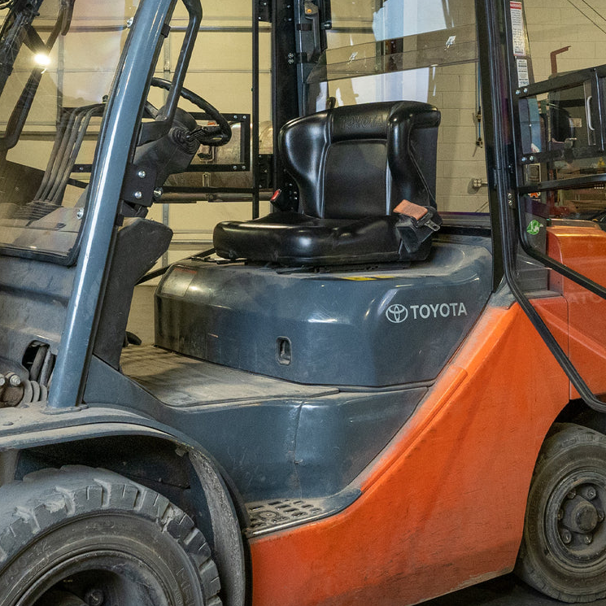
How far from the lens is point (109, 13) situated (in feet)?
10.2

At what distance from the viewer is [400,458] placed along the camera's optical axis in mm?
2837

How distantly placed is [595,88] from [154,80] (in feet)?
4.44

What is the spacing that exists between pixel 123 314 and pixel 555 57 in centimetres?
167

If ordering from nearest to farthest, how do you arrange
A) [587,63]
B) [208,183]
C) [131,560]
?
[131,560] → [587,63] → [208,183]

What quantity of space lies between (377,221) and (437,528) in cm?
102

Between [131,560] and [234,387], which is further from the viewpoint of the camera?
[234,387]

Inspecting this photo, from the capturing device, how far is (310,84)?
3.87 m

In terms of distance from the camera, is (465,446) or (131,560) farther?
(465,446)

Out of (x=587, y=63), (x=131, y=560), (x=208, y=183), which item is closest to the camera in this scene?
(x=131, y=560)

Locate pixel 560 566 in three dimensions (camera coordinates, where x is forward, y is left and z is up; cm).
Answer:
(352, -98, -100)

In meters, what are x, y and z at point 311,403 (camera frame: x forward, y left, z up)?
(2.81, -0.03, -0.30)

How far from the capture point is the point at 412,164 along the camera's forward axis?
323 cm

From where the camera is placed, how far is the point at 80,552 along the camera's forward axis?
7.59 ft

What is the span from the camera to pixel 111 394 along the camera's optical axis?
8.11ft

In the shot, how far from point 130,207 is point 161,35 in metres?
0.46

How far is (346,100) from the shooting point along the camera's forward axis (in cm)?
371

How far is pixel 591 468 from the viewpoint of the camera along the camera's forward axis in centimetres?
352

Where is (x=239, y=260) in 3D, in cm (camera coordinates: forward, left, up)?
(348, 23, 16)

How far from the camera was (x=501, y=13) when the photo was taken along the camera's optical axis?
3.08 metres

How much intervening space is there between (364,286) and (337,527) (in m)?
0.72

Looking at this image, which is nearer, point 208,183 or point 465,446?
point 465,446

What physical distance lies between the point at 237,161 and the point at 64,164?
3.35 ft
